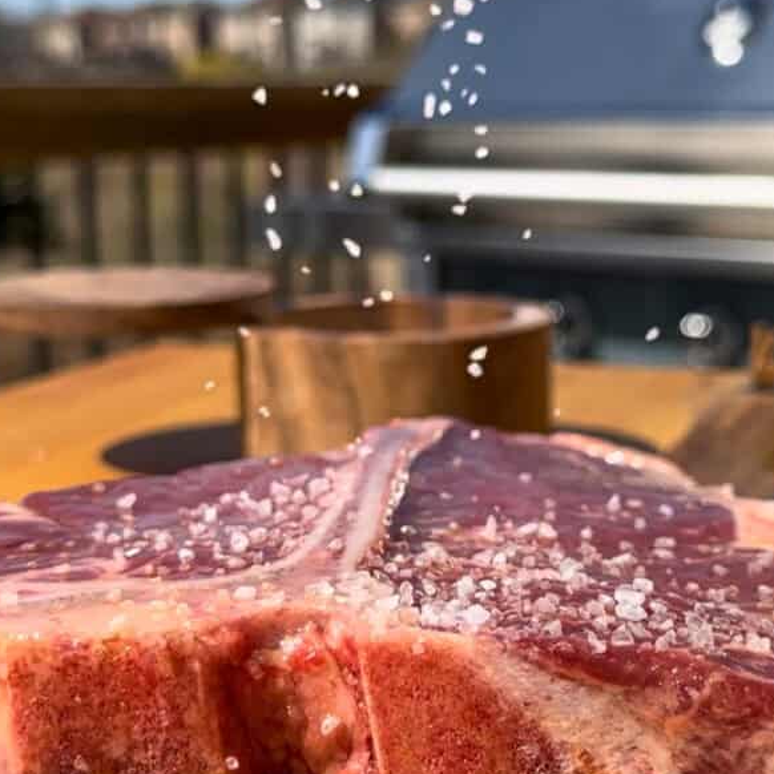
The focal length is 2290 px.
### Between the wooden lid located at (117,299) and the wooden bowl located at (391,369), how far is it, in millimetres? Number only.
111

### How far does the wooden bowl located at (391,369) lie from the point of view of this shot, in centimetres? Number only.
65.7

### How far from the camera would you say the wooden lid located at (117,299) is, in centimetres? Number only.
72.2

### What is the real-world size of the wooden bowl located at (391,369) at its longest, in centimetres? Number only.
9.0

